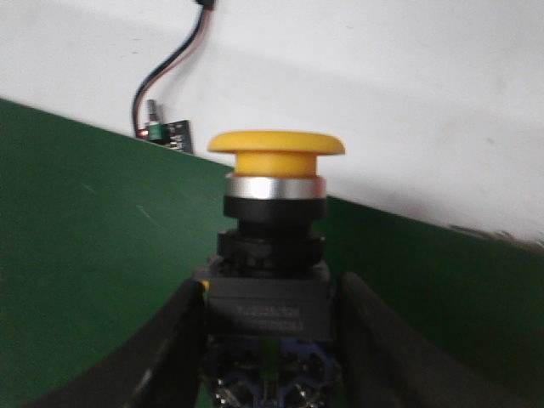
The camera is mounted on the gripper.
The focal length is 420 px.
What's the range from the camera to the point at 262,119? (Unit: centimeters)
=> ~26.3 cm
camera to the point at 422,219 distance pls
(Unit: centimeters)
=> ~24.6 cm
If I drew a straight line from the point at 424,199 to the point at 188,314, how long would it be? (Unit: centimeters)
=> ~19.1 cm
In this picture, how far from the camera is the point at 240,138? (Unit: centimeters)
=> ~9.9 cm
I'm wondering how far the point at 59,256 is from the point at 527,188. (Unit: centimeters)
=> ~25.1 cm
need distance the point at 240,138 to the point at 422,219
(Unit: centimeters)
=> ~17.8 cm
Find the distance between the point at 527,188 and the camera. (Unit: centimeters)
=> ~23.8 cm
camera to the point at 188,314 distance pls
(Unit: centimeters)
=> ~9.1 cm
